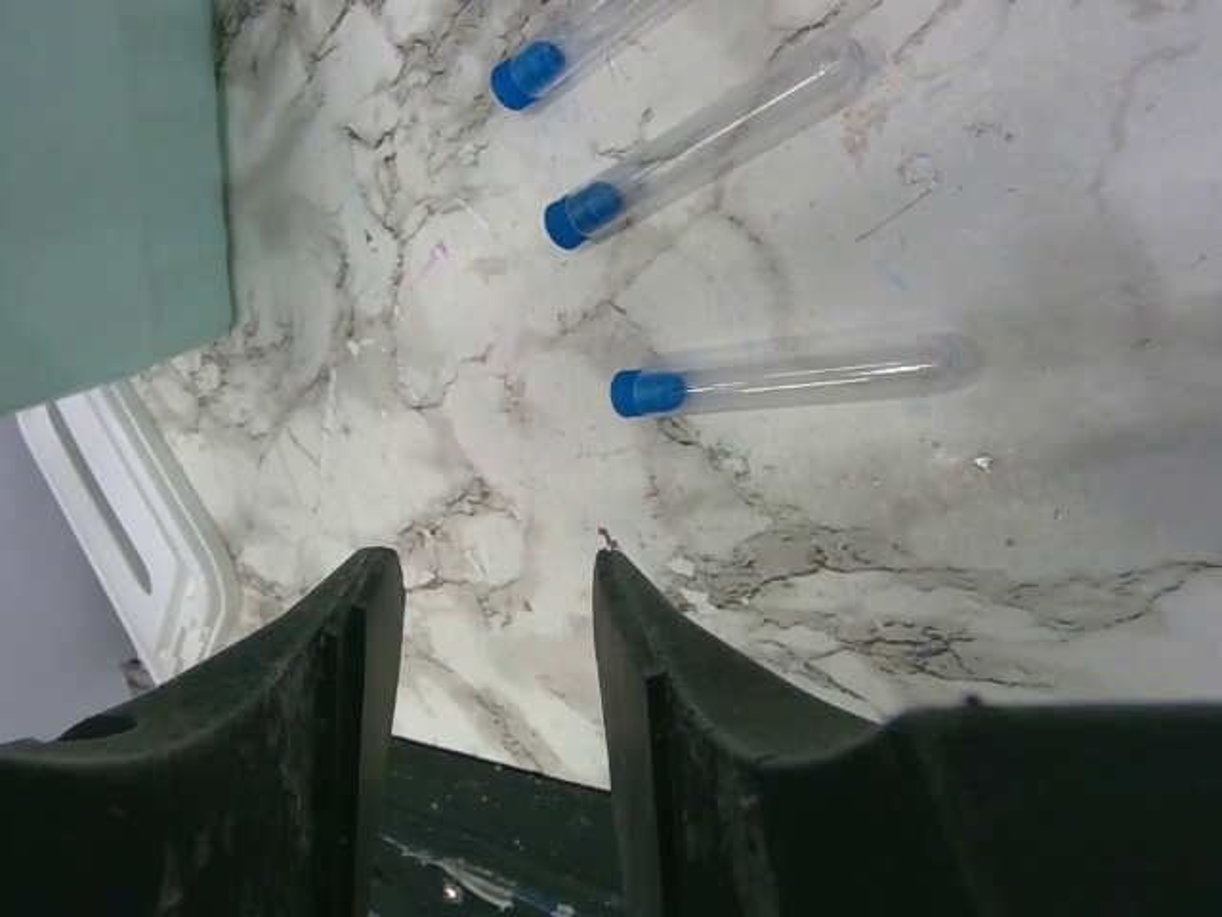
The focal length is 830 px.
1. Suppose you stand behind the camera facing the same way. Which shoulder, right or left, is the tube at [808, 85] closer to?
right
2. Which of the blue cap at [646, 392] or the tube sits with a smaller gap to the image's lower border?
the blue cap
3. To get the tube more centred, should the arm rotate the camera a bit right?
yes
